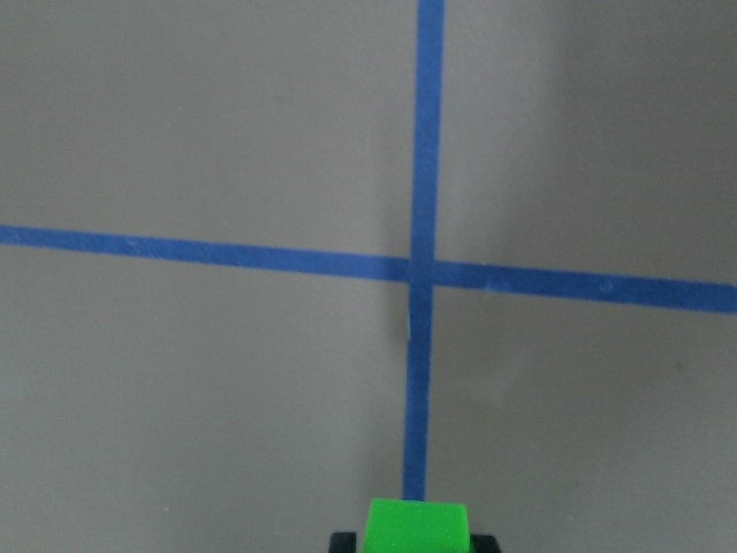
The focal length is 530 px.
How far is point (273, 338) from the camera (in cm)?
23.9
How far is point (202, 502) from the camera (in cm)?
26.9
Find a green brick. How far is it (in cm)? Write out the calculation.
Location: (417, 527)
Opposite edges: (365, 525), (468, 525)
Span in pixels = 468 - 365 = 103 px
Real span ≈ 3.0 cm
Depth = focal length * real span / span in pixels = 530 * 3.0 / 103 = 15.4 cm
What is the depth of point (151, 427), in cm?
27.1
